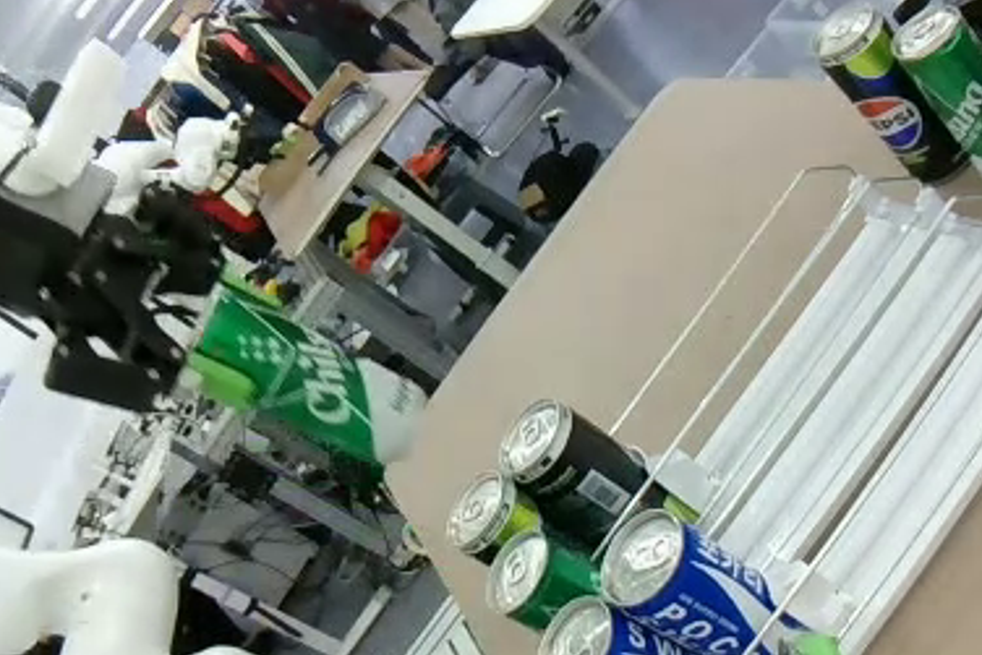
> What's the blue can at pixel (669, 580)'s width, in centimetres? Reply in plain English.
The blue can at pixel (669, 580) measures 4.9 centimetres across.
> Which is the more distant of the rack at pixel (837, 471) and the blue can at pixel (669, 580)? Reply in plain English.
Ranking the rack at pixel (837, 471) and the blue can at pixel (669, 580) by depth, the farther comes out as the rack.
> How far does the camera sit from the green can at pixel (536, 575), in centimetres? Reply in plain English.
The camera is separated from the green can at pixel (536, 575) by 51.1 centimetres.
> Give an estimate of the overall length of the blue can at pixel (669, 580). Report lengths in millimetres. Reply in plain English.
The length of the blue can at pixel (669, 580) is about 87 millimetres.
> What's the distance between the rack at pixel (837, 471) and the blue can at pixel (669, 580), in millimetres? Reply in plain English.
From the rack at pixel (837, 471) to the blue can at pixel (669, 580) it is 189 millimetres.
